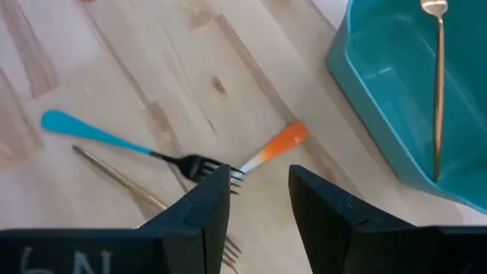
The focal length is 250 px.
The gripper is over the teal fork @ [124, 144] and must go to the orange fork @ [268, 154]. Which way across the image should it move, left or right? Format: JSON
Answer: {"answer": "right"}
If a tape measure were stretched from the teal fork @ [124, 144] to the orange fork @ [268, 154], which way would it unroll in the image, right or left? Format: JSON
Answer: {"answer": "right"}
